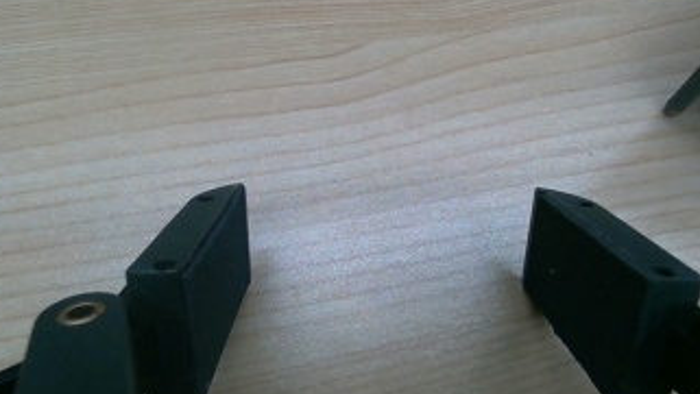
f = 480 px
Depth of the surface at (116, 186) from the viewer (inches)? Reply in plain English. Looks like 4.7 inches.
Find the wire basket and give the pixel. I don't see any wire basket in this image.
Point to a light wooden table. (339, 64)
Distance of the surface at (513, 364) relative to the surface at (393, 340) (inches)? Reply in plain English. Approximately 1.0 inches.
